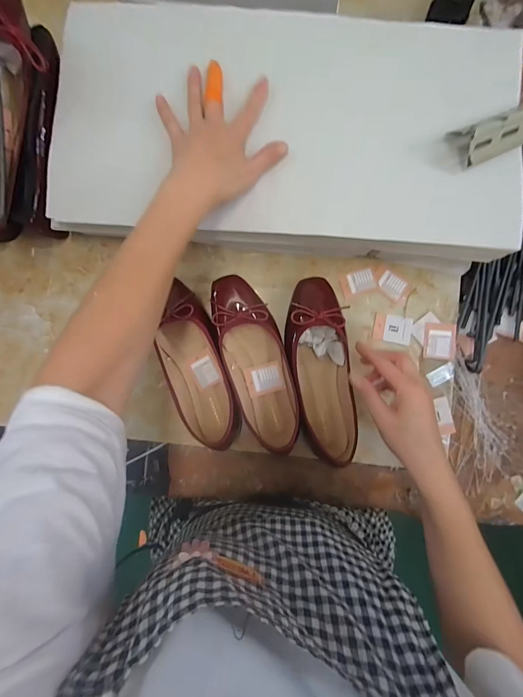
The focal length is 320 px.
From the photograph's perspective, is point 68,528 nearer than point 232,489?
Yes

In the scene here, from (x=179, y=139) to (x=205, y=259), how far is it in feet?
0.484

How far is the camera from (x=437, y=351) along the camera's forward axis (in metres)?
0.448

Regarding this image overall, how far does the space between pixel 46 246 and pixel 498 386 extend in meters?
0.675

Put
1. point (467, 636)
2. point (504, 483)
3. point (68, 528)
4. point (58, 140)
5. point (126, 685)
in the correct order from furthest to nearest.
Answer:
point (504, 483), point (58, 140), point (467, 636), point (68, 528), point (126, 685)

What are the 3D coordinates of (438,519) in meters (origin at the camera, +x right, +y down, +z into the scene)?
(0.172, 0.167, 0.316)

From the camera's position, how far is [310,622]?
0.225 metres

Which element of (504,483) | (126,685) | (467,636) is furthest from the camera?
(504,483)

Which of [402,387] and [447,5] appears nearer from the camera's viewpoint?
[402,387]

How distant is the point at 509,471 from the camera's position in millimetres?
452

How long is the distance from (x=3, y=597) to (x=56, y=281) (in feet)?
1.298

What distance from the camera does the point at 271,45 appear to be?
1.318 feet

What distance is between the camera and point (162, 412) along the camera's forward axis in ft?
1.483

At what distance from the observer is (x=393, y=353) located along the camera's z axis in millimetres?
381

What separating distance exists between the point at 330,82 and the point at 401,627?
59.0 centimetres

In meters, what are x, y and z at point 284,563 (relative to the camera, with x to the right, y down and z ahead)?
(0.019, 0.182, 0.275)

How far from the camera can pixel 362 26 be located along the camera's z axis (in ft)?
1.294

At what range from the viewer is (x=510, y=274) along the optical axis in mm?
460

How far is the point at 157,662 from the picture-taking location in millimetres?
180

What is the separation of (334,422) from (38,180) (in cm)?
48.5

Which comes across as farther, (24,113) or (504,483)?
(504,483)

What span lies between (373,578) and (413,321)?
1.032ft

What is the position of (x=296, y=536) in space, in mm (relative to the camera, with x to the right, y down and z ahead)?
(33, 179, 308)
